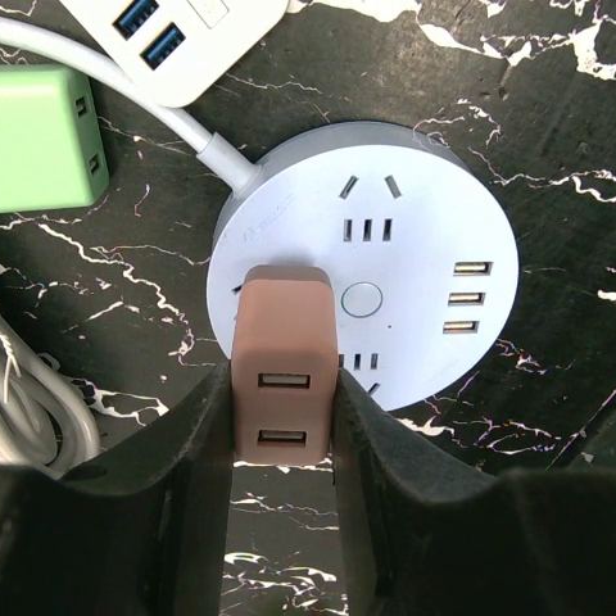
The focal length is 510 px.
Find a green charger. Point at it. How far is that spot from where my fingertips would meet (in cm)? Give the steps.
Where the fingertips would meet: pixel (283, 375), depth ≈ 14.9 cm
Green charger: pixel (12, 140), depth ≈ 14.5 cm
Ahead = object depth − fingertip depth = 14.5 − 14.9 = -0.4 cm
Right of the fingertips ≈ -7.9 cm
Down from the fingertips ≈ -6.9 cm
Distance = √(ahead² + right² + down²) = √((-0.4)² + (-7.9)² + (-6.9)²) = 10.5 cm
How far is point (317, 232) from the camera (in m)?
0.160
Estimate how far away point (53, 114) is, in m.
0.143
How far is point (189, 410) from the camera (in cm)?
10.8
